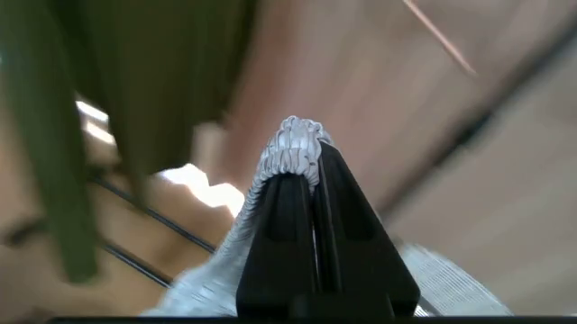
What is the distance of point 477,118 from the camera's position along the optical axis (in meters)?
0.568

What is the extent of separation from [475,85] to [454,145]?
0.140 metres

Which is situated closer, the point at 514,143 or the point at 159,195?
the point at 514,143

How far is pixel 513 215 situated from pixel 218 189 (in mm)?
814

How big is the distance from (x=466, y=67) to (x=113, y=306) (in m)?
0.915

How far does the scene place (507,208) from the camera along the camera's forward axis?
0.684m

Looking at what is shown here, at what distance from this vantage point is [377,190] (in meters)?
0.771

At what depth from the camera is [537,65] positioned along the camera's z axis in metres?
0.481

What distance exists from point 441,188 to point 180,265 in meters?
0.700

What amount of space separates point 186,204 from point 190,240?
118mm

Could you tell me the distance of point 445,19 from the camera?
0.477 m

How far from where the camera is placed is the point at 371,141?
68.1cm

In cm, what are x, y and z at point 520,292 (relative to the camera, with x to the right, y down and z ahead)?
(66.1, 36.4, 81.6)

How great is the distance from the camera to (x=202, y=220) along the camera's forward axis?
0.882 m

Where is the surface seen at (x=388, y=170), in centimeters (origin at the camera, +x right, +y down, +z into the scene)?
(24.9, 1.8, 71.8)

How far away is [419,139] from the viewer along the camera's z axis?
63.6 cm

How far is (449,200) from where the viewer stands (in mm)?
718

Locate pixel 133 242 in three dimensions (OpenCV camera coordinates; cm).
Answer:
(-41.3, 21.4, 78.5)

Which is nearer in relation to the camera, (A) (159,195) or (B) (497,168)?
(B) (497,168)

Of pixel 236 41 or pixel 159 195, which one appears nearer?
pixel 236 41

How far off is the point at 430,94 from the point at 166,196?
76.3 centimetres
